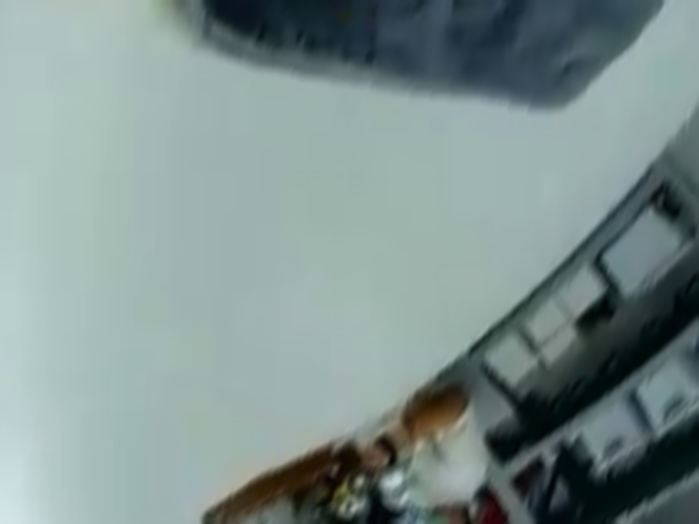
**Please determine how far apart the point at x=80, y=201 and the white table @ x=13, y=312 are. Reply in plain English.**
Somewhere around 0.063 m.

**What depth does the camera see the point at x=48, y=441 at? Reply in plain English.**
Maybe 0.292 m.

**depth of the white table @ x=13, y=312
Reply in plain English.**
About 0.172 m.

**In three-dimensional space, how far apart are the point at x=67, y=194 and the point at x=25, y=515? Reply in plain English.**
Looks like 0.474 m.

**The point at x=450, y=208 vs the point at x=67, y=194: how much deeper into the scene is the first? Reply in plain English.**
By about 0.212 m.

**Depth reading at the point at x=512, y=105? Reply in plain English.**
Roughly 0.278 m.

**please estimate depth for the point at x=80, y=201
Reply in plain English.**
Maybe 0.150 m.

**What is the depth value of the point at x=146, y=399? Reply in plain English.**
I'd estimate 0.321 m.

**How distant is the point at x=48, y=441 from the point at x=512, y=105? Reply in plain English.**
Somewhere around 0.356 m.

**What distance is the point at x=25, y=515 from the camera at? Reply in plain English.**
Roughly 0.428 m.

